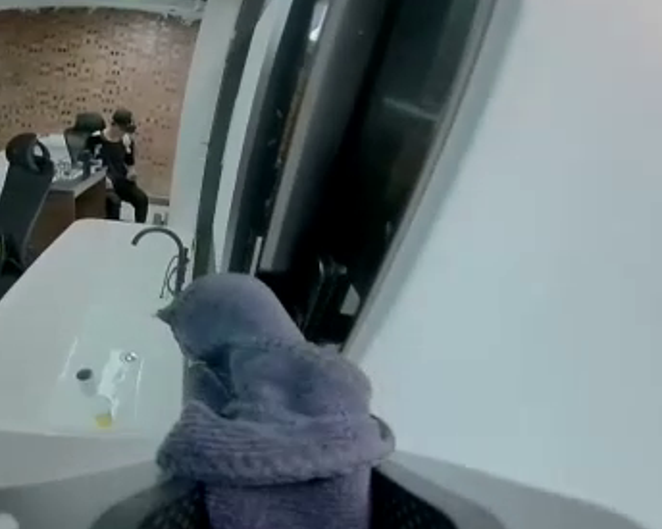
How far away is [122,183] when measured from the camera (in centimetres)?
217.5

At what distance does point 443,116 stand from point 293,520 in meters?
0.161

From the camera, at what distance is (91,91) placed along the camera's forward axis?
262.9 cm

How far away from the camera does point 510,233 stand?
99mm

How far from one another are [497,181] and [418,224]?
0.040 m

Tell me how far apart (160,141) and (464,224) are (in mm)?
4123

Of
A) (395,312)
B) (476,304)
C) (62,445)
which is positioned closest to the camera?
(476,304)

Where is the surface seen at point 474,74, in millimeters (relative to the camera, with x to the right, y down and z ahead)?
(62, -83, 111)

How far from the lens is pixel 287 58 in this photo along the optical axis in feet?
0.610

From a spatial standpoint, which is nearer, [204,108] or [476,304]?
[476,304]

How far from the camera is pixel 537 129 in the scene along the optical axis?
0.301 feet

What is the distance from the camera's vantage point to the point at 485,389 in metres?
0.097

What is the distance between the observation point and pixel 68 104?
2.555 metres

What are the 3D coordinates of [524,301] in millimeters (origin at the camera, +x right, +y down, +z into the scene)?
(67, 11, 91)

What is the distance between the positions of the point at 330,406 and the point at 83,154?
9.424ft

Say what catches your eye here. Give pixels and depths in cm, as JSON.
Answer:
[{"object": "handle", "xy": [326, 291], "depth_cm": 18.0}, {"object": "bunched blue-grey cloth", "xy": [260, 447], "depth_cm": 6.7}]

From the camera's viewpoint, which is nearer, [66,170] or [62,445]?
[62,445]

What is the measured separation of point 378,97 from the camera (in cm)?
15.6
